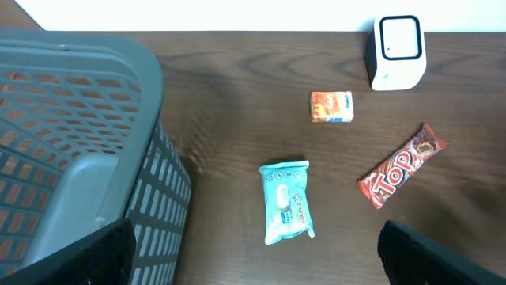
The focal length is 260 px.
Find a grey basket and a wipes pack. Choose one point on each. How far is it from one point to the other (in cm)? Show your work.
Grey basket: at (92, 169), depth ≈ 46.0 cm
Wipes pack: at (288, 222), depth ≈ 39.2 cm
Difference in the image plane ≈ 35.3 cm
Depth difference = 46.0 − 39.2 = 6.8 cm
Straight-line distance = √(difference in the image plane² + depth difference²) = √(35.3² + 6.8²) = 35.9 cm
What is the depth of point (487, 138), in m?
0.462
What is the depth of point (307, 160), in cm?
46.4
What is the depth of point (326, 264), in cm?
39.6
